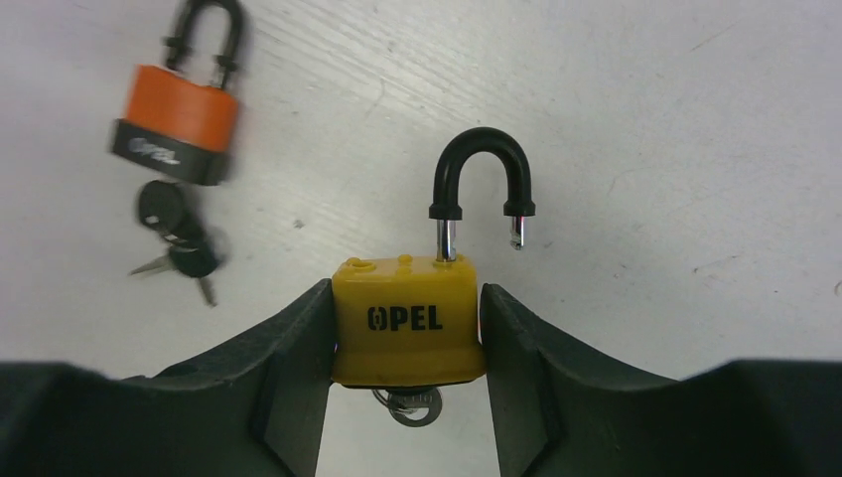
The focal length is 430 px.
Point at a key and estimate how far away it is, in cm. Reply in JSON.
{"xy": [194, 260], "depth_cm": 20.7}
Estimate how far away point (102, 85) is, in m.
0.204
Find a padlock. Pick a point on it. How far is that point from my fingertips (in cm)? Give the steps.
Where the fingertips would meet: pixel (409, 291), depth ≈ 14.9 cm
Padlock: pixel (174, 129), depth ≈ 18.3 cm
Forward = object depth - fingertip depth = 18.3 - 14.9 = 3.4 cm
Right of the fingertips ≈ -10.1 cm
Down from the fingertips ≈ -6.4 cm
Distance = sqrt(forward^2 + right^2 + down^2) = sqrt(3.4^2 + (-10.1)^2 + (-6.4)^2) = 12.4 cm
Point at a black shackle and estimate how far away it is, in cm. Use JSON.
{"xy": [481, 139], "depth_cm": 13.2}
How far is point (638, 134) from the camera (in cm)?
19.3
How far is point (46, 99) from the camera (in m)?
0.207
